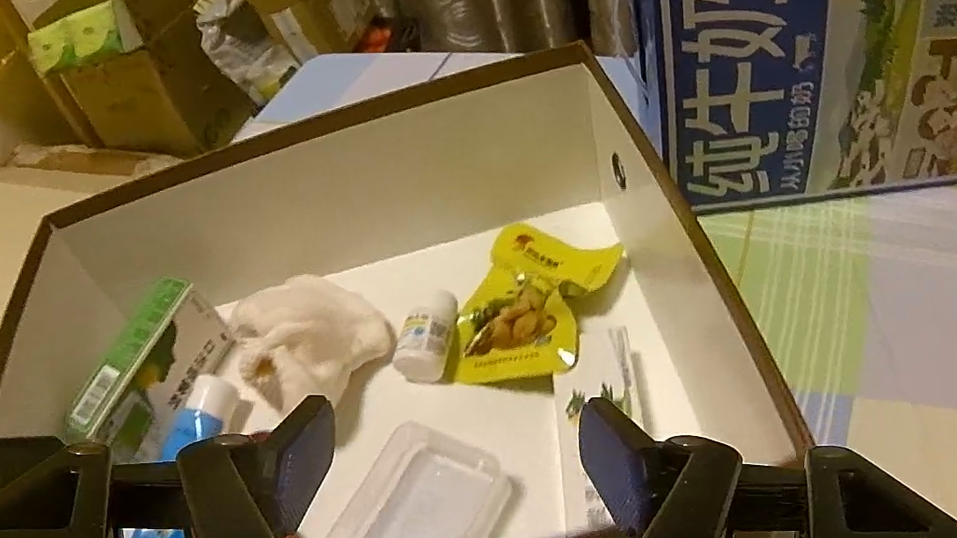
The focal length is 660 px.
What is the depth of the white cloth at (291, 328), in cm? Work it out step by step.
Physical span ≈ 7.1 cm
Opposite edges: (257, 291), (345, 389)
Span in pixels = √((345 - 257)² + (389 - 291)²) = 132 px
Depth = focal length × physical span / span in pixels = 660 × 7.1 / 132 = 35.5 cm
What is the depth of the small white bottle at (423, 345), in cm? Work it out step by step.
Physical span ≈ 5.2 cm
Opposite edges: (414, 383), (437, 291)
Span in pixels = √((437 - 414)² + (383 - 291)²) = 95 px
Depth = focal length × physical span / span in pixels = 660 × 5.2 / 95 = 36.1 cm
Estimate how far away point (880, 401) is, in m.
0.280
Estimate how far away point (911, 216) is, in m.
0.348
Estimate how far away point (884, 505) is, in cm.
6.9
